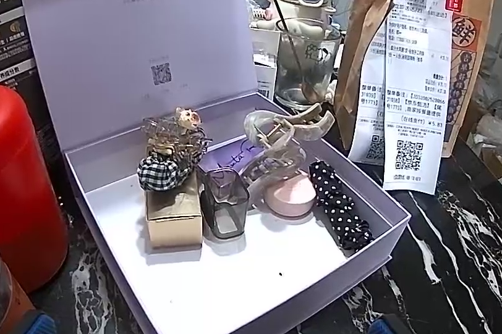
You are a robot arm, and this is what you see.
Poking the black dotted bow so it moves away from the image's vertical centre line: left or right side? left
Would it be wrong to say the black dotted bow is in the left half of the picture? yes
